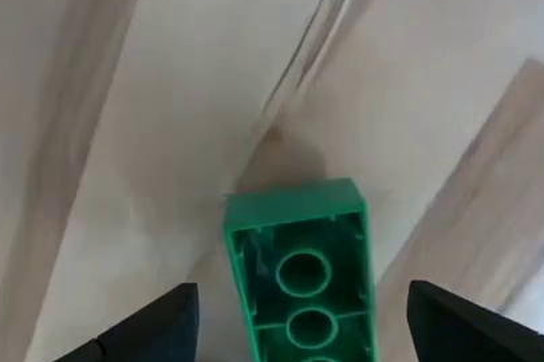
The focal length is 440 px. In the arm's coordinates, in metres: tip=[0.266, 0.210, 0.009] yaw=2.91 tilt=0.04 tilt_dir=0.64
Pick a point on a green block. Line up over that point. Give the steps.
Green block: pixel (295, 229)
Spot straight below the gripper: (309, 299)
Offset right in the picture ≈ -0.004 m
Offset up in the picture ≈ 0.018 m
Picture right, in the arm's axes = (cos(yaw), sin(yaw)) = (cos(2.91), sin(2.91)) = (-0.973, 0.230)
Picture up, in the arm's axes = (-sin(yaw), cos(yaw)) = (-0.230, -0.973)
Move = offset right · picture right + offset up · picture up = -0.004 · (-0.973, 0.230) + 0.018 · (-0.230, -0.973) = (0.000, -0.018) m
Goal = tip + move = (0.266, 0.210) + (0.000, -0.018) = (0.266, 0.192) m
Length of the move = √(0.000² + (-0.018)²) = 0.018 m
Already lined up (within 0.02 m)? 0.018 < 0.02, so yes
